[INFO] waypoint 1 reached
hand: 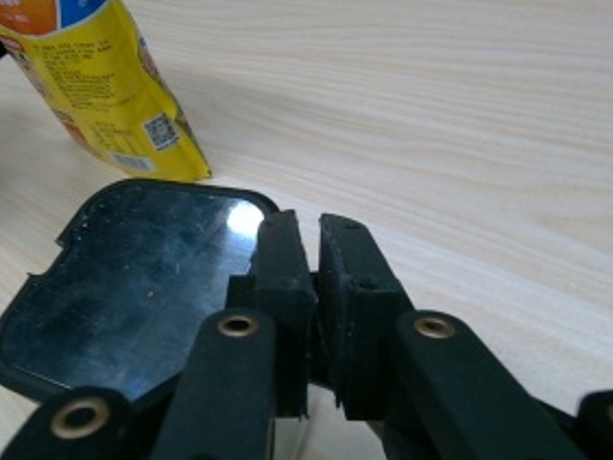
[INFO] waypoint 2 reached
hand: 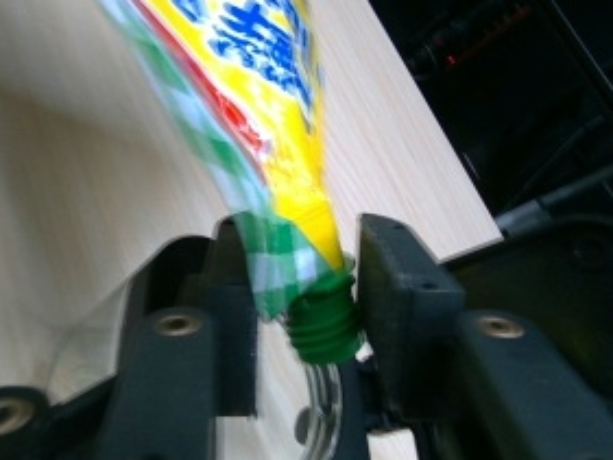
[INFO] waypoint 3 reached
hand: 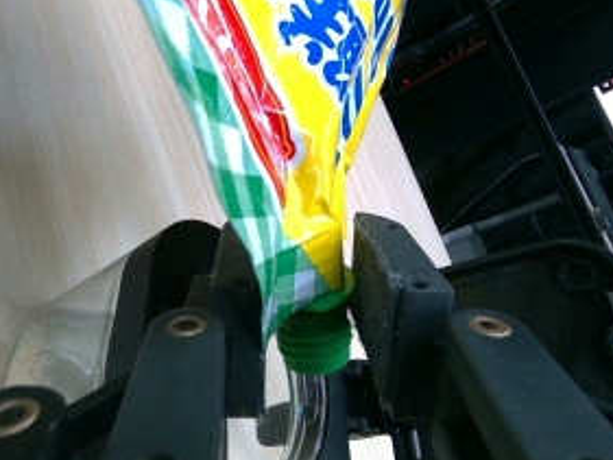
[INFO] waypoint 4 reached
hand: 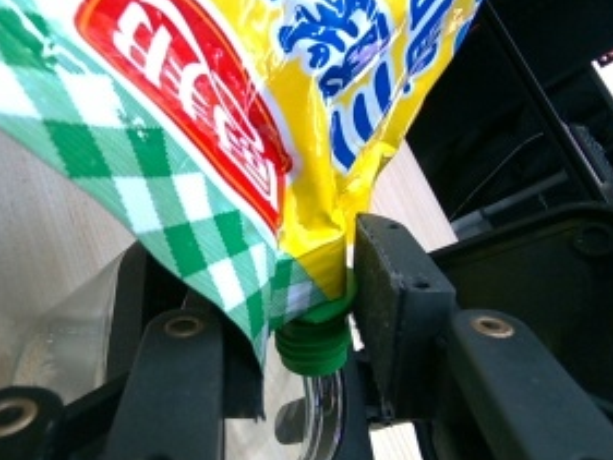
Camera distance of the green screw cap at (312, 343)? 0.097 m
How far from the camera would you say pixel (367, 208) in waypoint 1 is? 0.240 m
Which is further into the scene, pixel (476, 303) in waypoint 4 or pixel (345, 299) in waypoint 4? pixel (476, 303) in waypoint 4
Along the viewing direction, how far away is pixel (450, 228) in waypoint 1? 0.224 m
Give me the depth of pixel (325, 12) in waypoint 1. 0.367 m
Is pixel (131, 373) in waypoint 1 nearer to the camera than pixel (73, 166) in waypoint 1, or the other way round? pixel (131, 373) in waypoint 1
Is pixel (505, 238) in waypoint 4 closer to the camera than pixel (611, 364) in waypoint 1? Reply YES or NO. YES
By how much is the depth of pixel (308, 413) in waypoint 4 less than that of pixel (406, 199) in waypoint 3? 0.381 m
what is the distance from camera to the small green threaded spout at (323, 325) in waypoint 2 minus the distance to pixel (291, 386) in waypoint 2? -0.145 m
